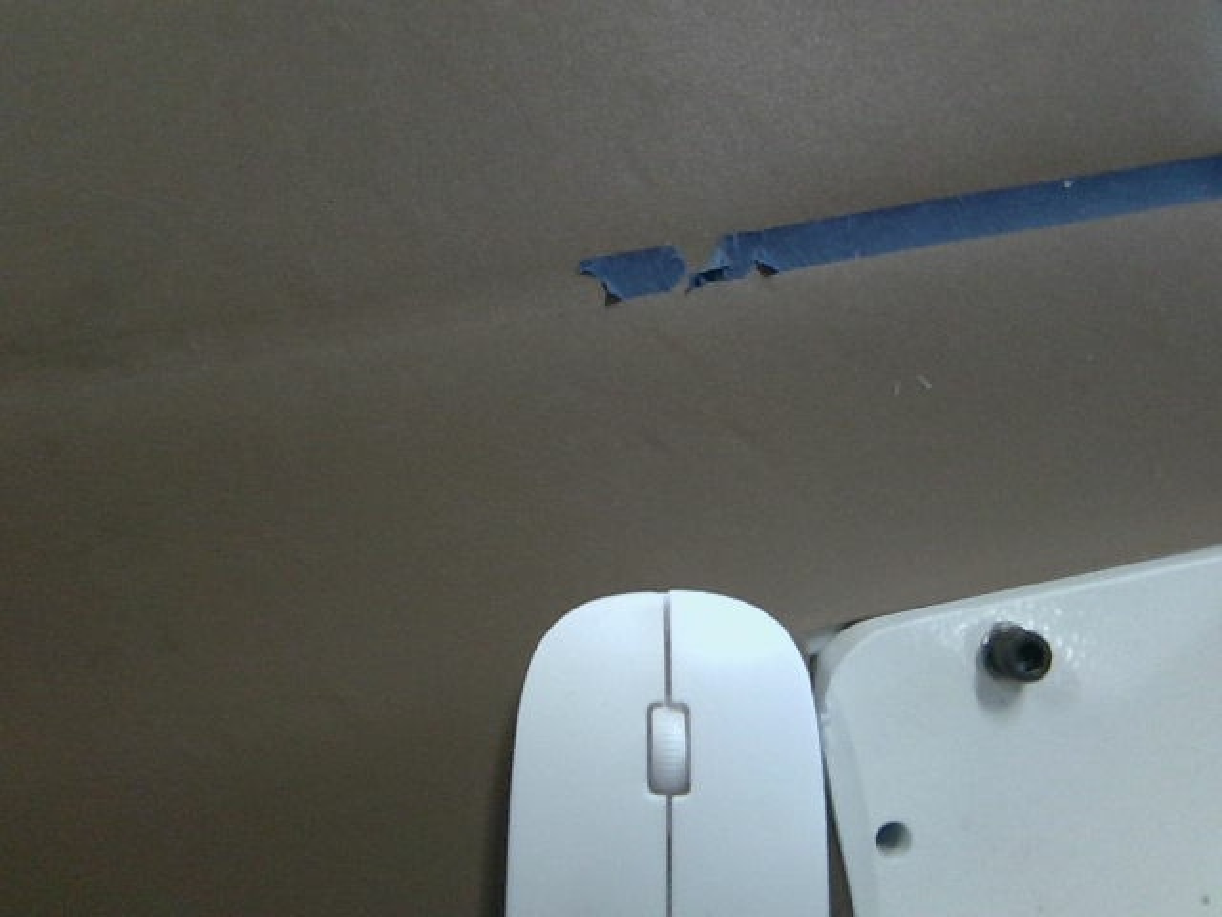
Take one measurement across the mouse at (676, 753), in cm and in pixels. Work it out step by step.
Physical span ≈ 5.6 cm
Opposite edges: (512, 753), (820, 753)
Span in the image = 820 - 512 = 308 px
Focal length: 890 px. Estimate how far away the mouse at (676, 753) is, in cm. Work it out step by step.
Depth = focal length * physical span / span in the image = 890 * 5.6 / 308 = 16.2 cm
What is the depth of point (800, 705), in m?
0.164
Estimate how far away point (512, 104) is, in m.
0.192
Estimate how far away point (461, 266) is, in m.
0.188
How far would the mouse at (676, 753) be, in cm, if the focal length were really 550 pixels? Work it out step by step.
Depth = focal length * physical span / span in the image = 550 * 5.6 / 308 = 10.0 cm
